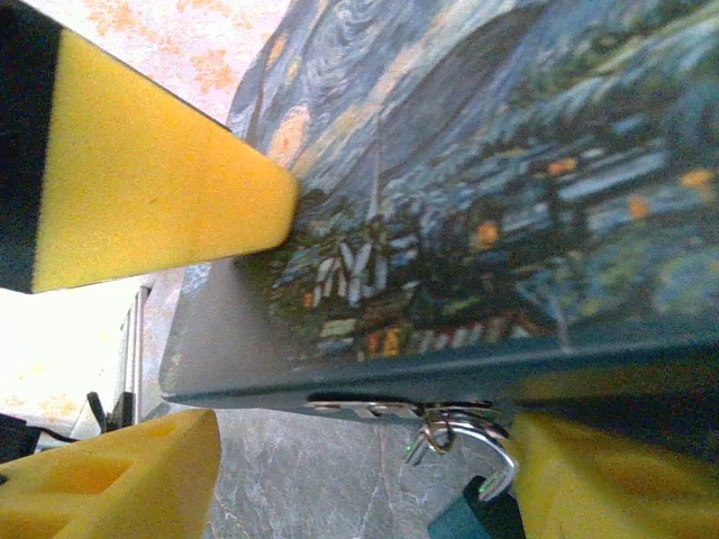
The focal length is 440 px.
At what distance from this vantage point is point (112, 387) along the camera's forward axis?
22.01 inches

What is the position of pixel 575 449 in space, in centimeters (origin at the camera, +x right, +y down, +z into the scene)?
(3.6, 3.1, 7.3)

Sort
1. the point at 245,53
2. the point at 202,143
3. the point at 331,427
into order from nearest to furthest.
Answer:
1. the point at 202,143
2. the point at 331,427
3. the point at 245,53

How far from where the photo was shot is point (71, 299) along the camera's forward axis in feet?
2.038

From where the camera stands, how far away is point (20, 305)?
0.598 metres

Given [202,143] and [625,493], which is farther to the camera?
[202,143]

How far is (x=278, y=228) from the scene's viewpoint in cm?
9.1

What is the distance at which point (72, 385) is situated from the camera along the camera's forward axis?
0.675 meters

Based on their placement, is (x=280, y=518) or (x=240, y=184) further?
(x=280, y=518)

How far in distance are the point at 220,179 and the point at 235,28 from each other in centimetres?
55.6

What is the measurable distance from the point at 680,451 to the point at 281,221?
0.306ft

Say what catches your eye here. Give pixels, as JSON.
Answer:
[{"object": "padlock", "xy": [485, 494]}]

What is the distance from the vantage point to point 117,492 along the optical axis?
0.062 metres

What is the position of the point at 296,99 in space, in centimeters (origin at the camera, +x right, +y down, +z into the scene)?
(-1.8, -4.4, 11.6)

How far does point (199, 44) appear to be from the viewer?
54.3 centimetres

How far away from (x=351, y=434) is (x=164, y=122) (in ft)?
0.425

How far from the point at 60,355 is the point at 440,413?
0.737 metres

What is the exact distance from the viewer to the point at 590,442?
0.248ft
